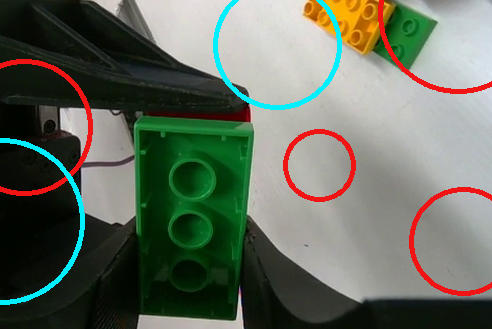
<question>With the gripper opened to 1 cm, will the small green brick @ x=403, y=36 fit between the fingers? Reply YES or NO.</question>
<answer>NO.</answer>
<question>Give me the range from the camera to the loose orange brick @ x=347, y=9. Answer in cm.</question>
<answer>25.7 cm.</answer>
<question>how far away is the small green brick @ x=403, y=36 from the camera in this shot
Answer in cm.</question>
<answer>25.0 cm.</answer>
